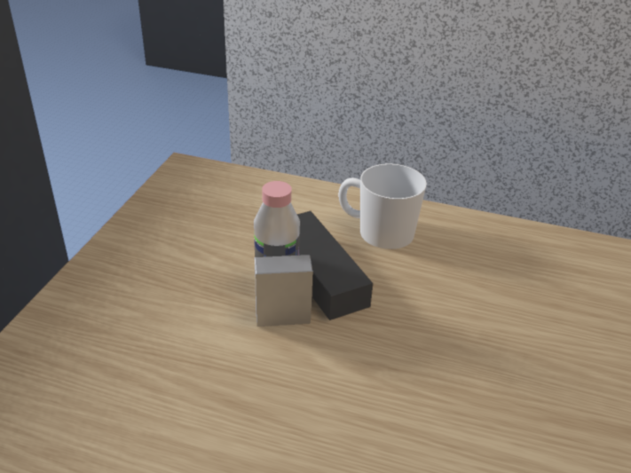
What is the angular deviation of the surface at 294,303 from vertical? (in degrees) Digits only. 0
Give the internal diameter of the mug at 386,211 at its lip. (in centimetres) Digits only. 7.6
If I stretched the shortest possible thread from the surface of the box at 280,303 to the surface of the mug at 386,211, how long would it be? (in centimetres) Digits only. 13.4
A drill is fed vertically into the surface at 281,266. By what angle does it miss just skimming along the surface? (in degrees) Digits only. 90
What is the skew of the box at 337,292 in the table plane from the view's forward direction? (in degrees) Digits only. 28
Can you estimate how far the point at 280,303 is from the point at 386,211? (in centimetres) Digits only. 18.2
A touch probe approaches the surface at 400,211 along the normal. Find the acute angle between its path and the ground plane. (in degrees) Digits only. 4
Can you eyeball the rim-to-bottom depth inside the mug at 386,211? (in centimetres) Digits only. 7.4
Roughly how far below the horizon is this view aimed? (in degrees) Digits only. 37
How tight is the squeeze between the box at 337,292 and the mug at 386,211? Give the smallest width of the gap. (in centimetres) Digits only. 4.3
